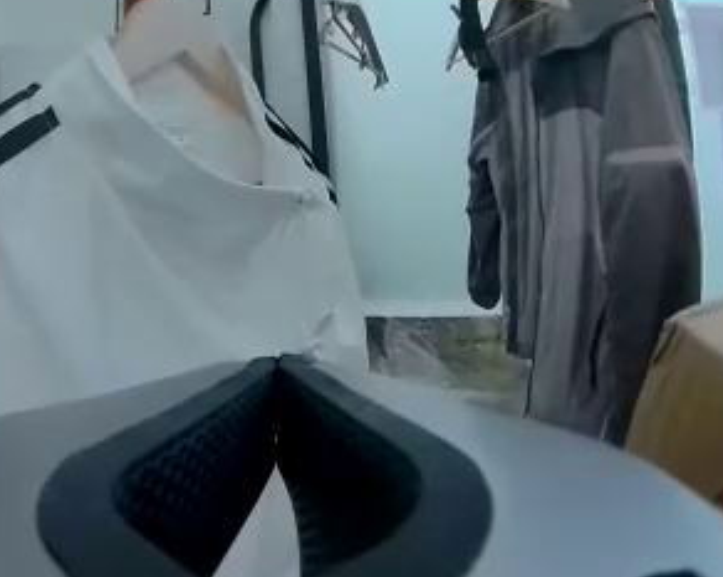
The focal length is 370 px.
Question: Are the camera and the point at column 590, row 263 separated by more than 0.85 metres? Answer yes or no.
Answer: no

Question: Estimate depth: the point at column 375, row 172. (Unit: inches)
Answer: approximately 39.8 inches

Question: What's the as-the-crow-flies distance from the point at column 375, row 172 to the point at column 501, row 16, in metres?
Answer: approximately 0.534 metres

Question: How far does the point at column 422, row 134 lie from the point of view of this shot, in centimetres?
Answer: approximately 96.2 centimetres

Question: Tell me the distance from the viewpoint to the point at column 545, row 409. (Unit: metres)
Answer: approximately 0.724 metres

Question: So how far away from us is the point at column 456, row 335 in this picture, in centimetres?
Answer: approximately 140.5 centimetres

